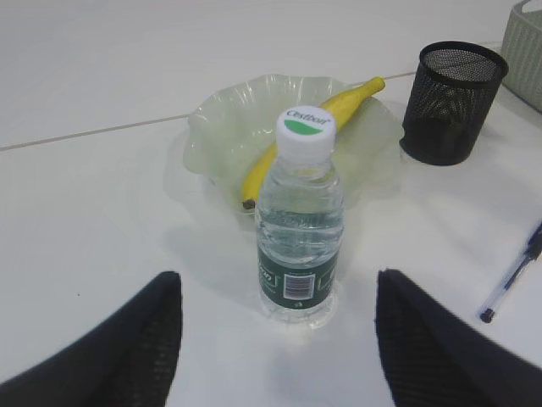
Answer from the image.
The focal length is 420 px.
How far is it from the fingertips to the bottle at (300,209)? 12.7 cm in a straight line.
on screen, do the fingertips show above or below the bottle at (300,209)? In the picture, the fingertips are below the bottle at (300,209).
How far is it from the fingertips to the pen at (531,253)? 33.6 cm in a straight line.
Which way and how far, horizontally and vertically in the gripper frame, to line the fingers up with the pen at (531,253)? In the gripper's frame, pointing the fingers straight at the pen at (531,253) calls for a shift of 22.4 cm to the right and 11.2 cm down.
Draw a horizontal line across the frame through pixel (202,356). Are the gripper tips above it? Yes.
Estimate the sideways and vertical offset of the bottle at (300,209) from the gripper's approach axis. It's 1.4 cm to the right and 2.6 cm down.
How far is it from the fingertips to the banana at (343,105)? 34.8 cm in a straight line.
